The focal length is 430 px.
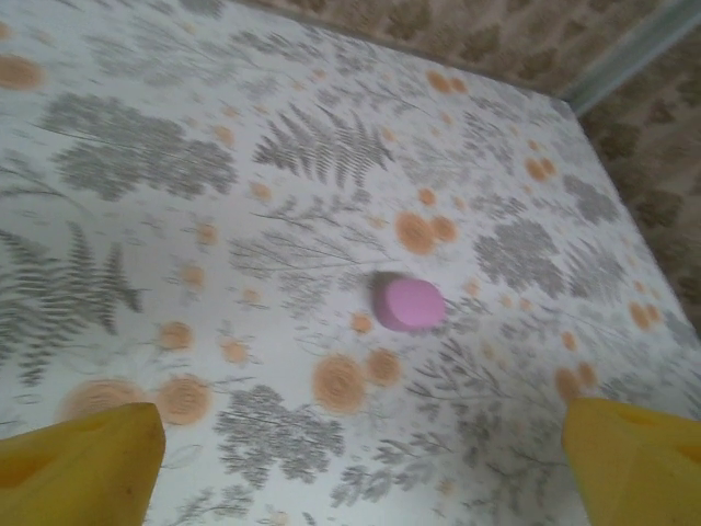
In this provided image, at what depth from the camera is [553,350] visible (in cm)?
44.3

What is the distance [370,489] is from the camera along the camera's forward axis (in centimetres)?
28.4

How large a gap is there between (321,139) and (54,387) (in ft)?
0.95

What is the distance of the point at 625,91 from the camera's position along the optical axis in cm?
74.7

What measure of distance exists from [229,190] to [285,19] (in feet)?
0.81

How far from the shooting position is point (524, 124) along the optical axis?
641mm

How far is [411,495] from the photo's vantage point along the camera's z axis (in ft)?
0.97

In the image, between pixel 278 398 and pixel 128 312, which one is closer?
pixel 128 312

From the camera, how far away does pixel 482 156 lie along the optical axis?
1.776ft

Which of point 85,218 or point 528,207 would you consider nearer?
point 85,218

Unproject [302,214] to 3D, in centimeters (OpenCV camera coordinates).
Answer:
(-4.3, -4.1, 35.8)

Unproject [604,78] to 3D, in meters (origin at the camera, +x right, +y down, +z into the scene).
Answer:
(0.447, -0.332, 0.756)

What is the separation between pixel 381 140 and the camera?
17.85 inches

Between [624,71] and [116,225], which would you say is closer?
[116,225]

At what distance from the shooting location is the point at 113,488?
0.08m

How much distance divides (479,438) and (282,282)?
205 mm

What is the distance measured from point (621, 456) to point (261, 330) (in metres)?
0.25

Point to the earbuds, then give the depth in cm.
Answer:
[409, 304], 34.0 cm
